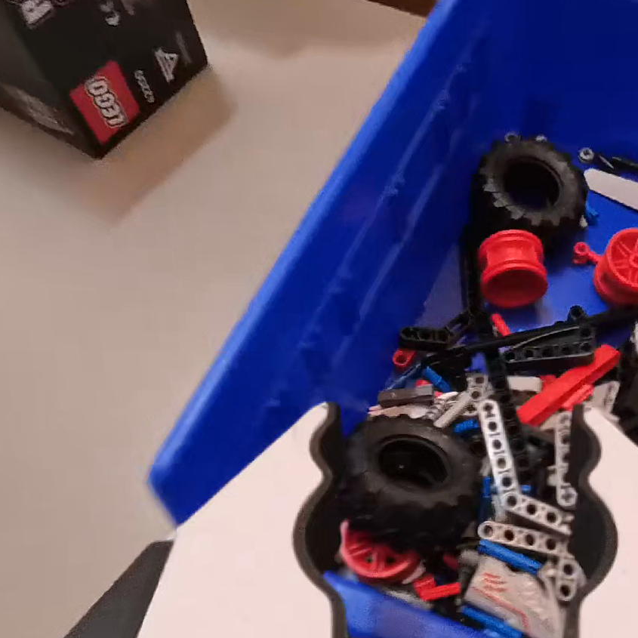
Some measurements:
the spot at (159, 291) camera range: 32.8 cm.
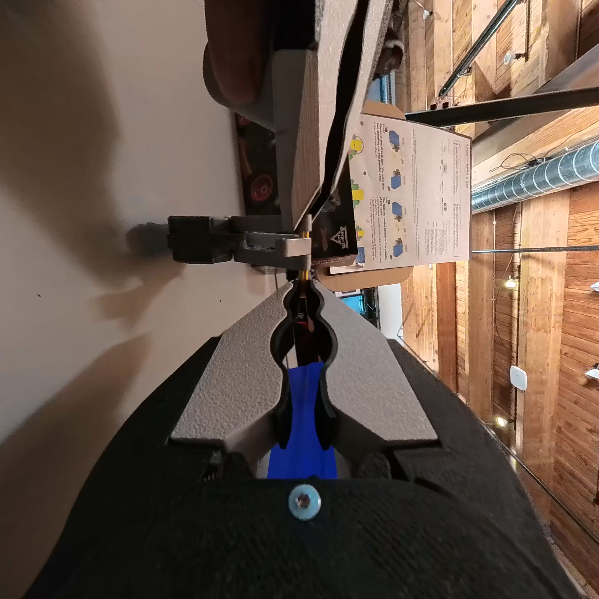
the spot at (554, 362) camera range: 310.2 cm.
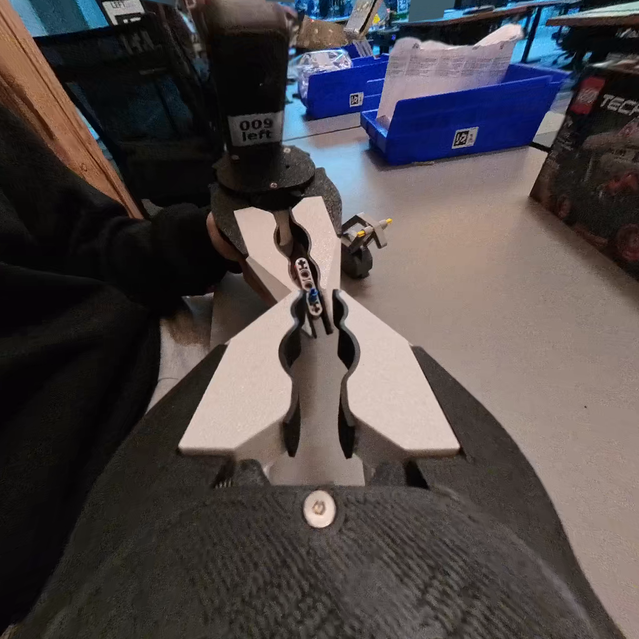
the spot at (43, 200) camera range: 27.6 cm.
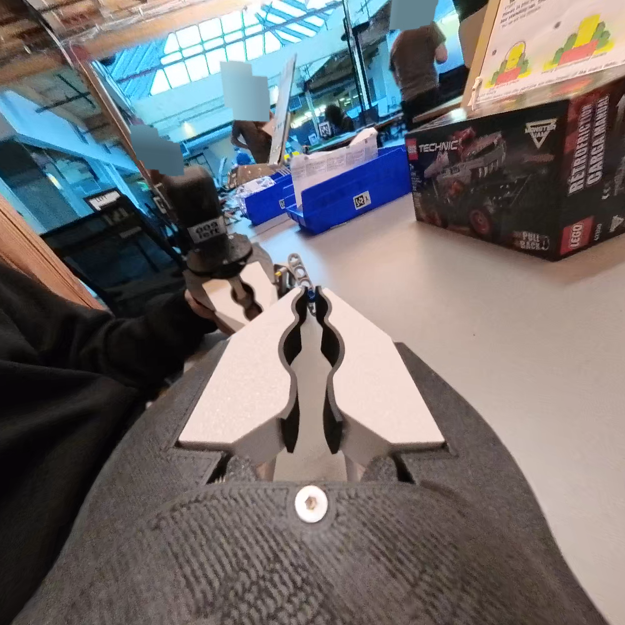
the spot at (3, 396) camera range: 24.4 cm.
